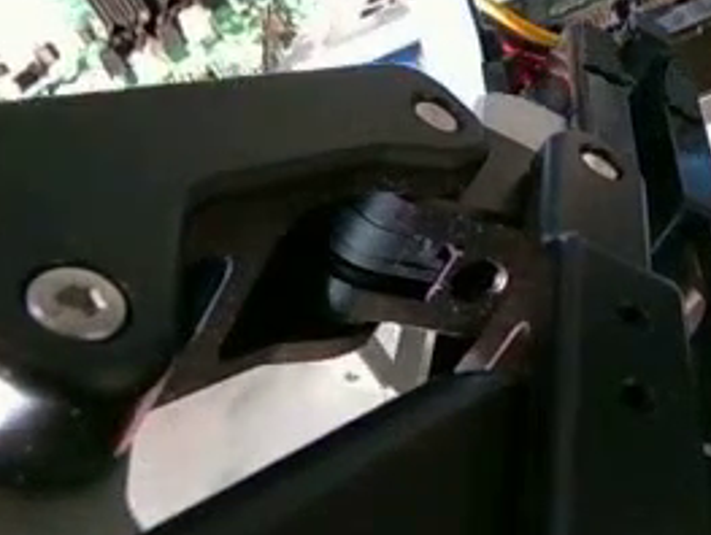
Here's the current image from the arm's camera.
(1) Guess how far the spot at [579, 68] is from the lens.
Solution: That's 142mm.
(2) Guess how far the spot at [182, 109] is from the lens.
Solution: That's 97mm.
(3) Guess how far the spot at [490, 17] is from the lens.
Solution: That's 151mm.
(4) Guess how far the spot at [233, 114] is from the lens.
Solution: That's 99mm.
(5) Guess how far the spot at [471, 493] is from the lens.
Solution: That's 78mm.
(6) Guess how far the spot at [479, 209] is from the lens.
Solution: That's 114mm.
